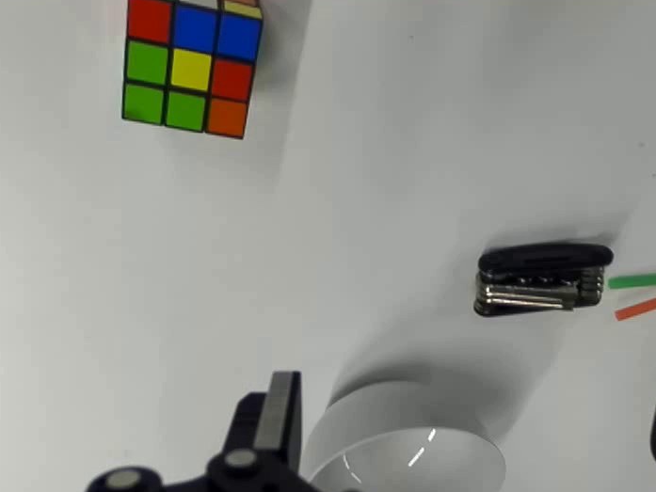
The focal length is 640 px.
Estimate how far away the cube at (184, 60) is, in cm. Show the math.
True size ≈ 5.3 cm
Endpoints: (125, 56), (256, 65)
Size in the image = √((256 − 125)² + (65 − 56)²) = 131 px
Distance = focal length × true size / size in the image = 640 × 5.3 / 131 = 25.9 cm
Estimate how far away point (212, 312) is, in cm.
42.8
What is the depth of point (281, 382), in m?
0.153
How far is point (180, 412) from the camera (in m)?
0.487
